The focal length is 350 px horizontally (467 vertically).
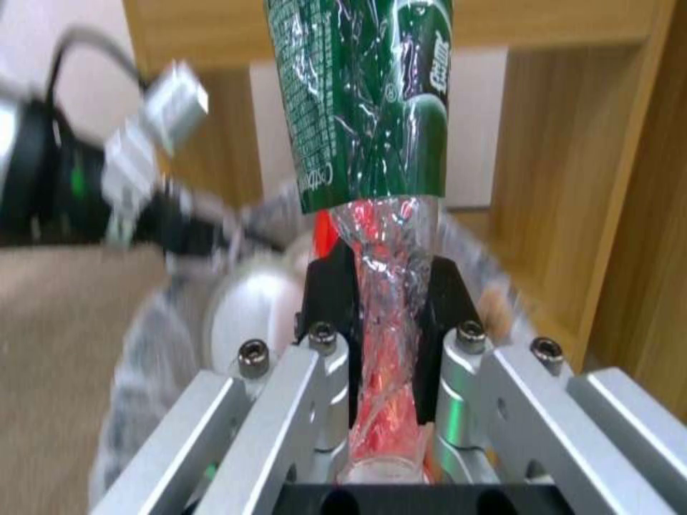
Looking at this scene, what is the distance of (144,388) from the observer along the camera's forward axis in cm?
18.5

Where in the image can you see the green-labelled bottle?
(366, 108)

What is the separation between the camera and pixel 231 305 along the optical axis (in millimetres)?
211

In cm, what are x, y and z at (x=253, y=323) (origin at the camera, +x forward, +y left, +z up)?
(21.2, 5.5, -3.2)

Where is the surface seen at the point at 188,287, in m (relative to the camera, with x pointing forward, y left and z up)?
(0.213, 0.095, -0.015)

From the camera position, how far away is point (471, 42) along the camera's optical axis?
368mm

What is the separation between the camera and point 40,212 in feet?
0.58

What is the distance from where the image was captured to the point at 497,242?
0.74 metres

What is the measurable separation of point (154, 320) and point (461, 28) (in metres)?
0.35

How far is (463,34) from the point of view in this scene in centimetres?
36.3

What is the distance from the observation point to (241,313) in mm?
211

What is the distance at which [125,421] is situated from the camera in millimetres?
173
